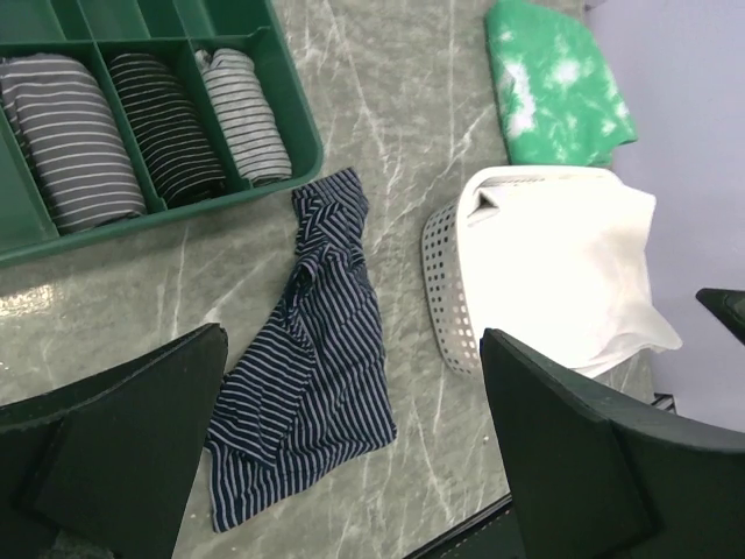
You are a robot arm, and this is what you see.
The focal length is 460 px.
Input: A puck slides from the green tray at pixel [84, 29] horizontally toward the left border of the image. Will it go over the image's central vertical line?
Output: no
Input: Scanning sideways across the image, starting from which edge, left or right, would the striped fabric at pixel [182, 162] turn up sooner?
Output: left
